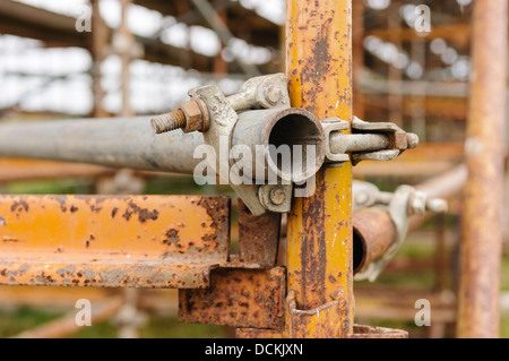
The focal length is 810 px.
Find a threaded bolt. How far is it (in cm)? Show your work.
Pixel: (169, 121)
Edge pixels: (152, 126), (184, 118)
Size in pixels = √((184 - 152)² + (126 - 118)²) = 33 px
Real size ≈ 2.5 cm
Distance from the camera = focal length · real size / size in pixels = 810 · 2.5 / 33 = 61.4 cm
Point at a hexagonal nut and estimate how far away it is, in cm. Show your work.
Pixel: (193, 117)
Edge pixels: (187, 101), (199, 130)
Size in pixels = √((199 - 187)² + (130 - 101)²) = 31 px
Real size ≈ 2.4 cm
Distance from the camera = focal length · real size / size in pixels = 810 · 2.4 / 31 = 62.7 cm
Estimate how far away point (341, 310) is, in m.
0.65
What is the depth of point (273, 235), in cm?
68.1
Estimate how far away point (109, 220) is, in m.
0.72
